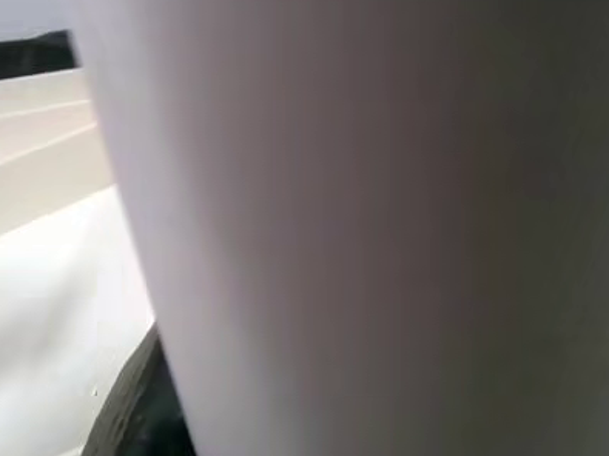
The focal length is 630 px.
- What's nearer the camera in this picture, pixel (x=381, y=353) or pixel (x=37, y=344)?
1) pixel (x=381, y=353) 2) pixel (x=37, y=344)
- 1)
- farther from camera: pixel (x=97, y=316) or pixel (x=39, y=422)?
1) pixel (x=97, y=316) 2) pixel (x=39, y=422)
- 1)
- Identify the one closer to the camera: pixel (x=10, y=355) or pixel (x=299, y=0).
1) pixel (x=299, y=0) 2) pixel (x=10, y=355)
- 1)
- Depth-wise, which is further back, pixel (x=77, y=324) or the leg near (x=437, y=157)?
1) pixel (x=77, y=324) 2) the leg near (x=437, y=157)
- 1)
